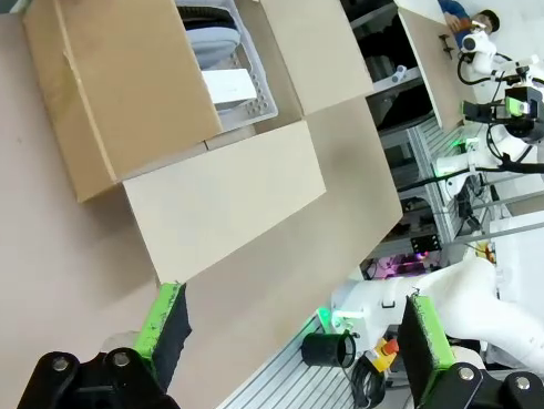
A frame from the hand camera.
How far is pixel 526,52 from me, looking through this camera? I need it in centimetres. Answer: approximately 241.0 cm
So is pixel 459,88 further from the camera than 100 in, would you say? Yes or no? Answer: no
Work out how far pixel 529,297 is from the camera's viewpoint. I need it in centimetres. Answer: approximately 163.6 cm
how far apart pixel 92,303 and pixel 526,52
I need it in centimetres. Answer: approximately 313.5 cm
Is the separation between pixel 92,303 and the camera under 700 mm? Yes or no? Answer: yes
